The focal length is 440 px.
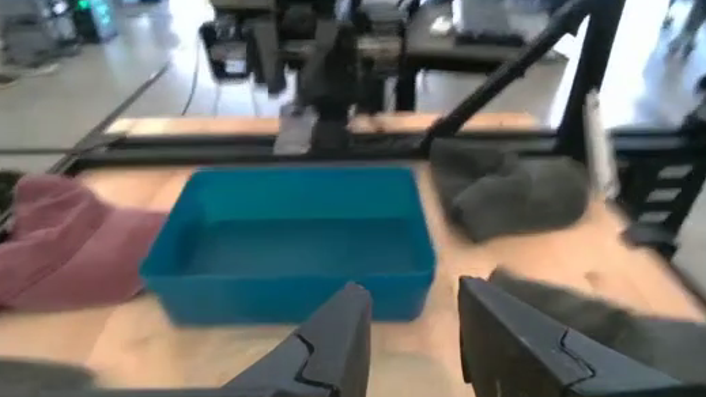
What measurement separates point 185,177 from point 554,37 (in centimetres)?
53.1

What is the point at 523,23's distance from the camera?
0.977 metres

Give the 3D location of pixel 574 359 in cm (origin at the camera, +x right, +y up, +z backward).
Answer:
(3.2, -2.3, -6.2)

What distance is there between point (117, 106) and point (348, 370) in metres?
3.427

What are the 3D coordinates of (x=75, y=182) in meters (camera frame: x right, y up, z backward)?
(-0.298, 0.017, -0.482)

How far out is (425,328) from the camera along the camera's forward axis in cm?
39.2

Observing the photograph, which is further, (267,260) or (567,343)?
(267,260)

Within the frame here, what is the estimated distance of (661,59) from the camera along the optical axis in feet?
12.201

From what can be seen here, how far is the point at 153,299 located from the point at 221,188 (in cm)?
14.2

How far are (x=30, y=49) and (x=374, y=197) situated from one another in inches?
169.90

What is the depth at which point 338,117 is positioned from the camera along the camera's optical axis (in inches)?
25.38

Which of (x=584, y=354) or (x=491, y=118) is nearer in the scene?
(x=584, y=354)

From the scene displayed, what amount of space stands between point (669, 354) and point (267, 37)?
395 millimetres

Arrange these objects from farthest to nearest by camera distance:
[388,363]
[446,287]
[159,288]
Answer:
[446,287] > [159,288] > [388,363]

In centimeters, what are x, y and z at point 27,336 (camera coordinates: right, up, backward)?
(-28.7, -12.2, -39.2)

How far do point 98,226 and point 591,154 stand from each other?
610 millimetres

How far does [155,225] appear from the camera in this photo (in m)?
0.462

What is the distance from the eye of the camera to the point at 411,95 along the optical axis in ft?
3.297

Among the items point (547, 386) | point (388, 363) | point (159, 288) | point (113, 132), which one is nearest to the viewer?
point (547, 386)

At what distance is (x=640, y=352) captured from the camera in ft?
0.987

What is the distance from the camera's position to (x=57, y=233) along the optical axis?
0.428 m

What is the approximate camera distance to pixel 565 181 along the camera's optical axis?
20.85 inches

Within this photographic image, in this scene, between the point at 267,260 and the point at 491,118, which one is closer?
the point at 267,260
